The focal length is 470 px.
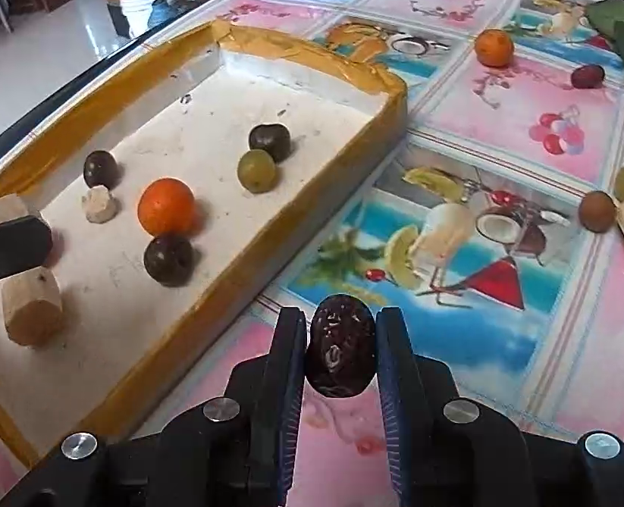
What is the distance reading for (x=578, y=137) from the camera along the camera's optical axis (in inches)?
10.67

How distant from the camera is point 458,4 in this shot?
0.412 metres

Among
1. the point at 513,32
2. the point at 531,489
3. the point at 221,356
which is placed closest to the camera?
the point at 531,489

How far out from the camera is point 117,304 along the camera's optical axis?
24.1 centimetres

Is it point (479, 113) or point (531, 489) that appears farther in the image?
point (479, 113)

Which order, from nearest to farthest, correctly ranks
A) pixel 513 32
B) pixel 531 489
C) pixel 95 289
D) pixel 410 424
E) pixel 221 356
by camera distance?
pixel 531 489 < pixel 410 424 < pixel 221 356 < pixel 95 289 < pixel 513 32

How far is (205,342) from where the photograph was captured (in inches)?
8.33

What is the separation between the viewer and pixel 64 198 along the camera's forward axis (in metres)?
0.300

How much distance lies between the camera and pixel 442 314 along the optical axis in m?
0.215

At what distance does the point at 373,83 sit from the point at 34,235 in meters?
0.221

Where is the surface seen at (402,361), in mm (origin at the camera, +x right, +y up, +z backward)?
(18, -22, -93)

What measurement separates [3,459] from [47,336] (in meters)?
0.076

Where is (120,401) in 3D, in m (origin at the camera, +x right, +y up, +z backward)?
(-0.079, -0.063, -0.175)

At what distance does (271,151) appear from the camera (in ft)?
0.930

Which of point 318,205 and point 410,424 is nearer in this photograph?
point 410,424

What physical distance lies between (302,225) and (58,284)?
0.156m

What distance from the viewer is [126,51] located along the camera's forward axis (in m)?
0.423

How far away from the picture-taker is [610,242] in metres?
0.219

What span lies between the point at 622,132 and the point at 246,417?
32.0 centimetres

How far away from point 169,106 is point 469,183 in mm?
236

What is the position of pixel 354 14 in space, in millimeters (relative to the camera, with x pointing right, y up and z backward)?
(40, 235, -414)

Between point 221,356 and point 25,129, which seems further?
point 25,129

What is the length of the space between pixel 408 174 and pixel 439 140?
3.8 cm
